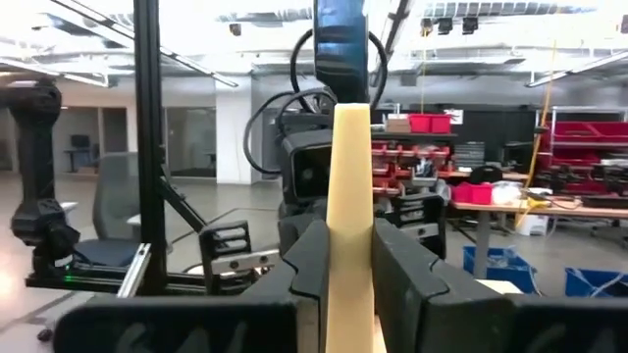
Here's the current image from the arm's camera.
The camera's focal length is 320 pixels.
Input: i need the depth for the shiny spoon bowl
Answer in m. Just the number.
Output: shiny spoon bowl not found
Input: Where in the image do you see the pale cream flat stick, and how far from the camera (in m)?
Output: (350,168), 0.10 meters
